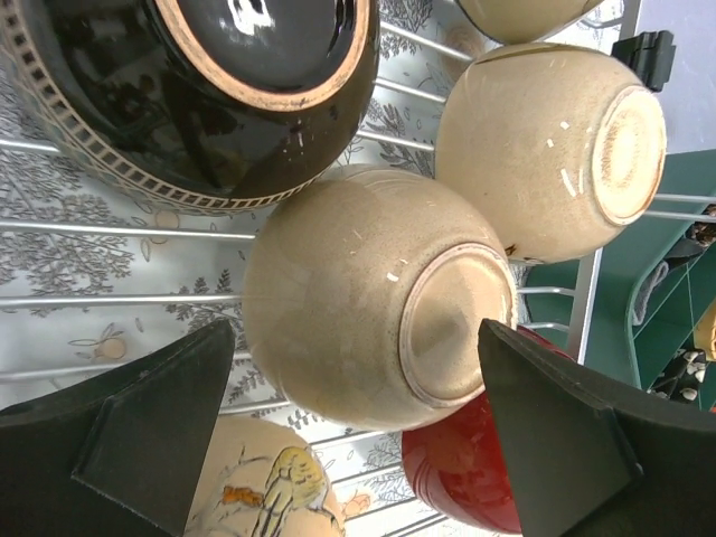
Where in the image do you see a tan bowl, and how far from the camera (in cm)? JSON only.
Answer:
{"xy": [369, 297], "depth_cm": 13.7}

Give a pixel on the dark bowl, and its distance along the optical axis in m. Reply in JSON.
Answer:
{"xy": [213, 90], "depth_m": 0.097}

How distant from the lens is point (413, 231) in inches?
5.67

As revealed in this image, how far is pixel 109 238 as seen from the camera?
0.181m

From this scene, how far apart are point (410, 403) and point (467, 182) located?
10.4 centimetres

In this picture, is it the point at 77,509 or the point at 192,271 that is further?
the point at 192,271

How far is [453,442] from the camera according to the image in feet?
0.682

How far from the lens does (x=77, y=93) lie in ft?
0.330

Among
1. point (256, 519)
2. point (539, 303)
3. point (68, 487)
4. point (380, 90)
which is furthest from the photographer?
point (539, 303)

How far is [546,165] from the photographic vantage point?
0.182 m

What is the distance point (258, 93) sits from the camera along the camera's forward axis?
0.331 feet

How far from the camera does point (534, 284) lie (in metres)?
0.327

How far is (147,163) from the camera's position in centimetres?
11.2

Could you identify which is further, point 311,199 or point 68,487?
point 311,199

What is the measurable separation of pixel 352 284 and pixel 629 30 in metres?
0.239

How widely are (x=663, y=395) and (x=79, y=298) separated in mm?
425

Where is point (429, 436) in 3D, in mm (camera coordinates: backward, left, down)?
(-216, -35, 80)

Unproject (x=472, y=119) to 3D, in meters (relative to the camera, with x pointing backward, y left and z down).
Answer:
(-0.195, -0.051, -0.069)

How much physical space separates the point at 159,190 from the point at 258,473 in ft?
0.329
